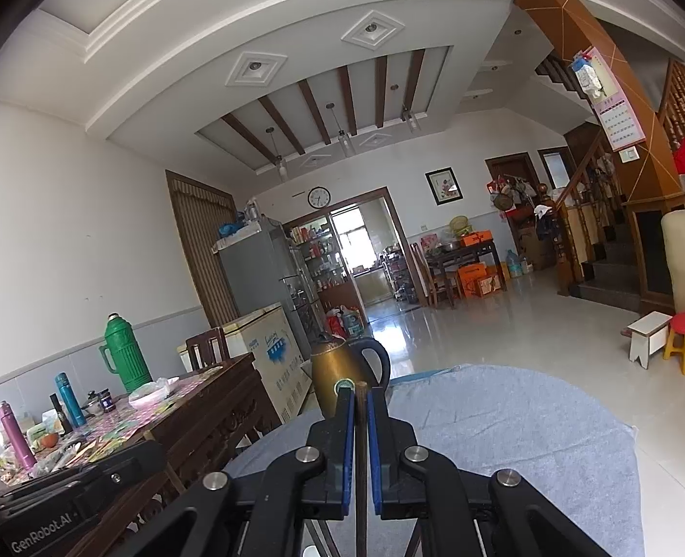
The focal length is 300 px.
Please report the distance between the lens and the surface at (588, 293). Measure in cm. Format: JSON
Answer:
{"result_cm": 211.8}
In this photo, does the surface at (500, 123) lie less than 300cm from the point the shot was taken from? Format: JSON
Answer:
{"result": false}
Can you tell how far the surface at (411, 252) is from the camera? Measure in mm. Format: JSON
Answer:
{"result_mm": 4707}
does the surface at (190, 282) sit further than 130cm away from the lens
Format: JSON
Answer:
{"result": true}
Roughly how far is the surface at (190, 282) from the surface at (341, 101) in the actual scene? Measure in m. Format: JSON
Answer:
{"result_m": 2.504}
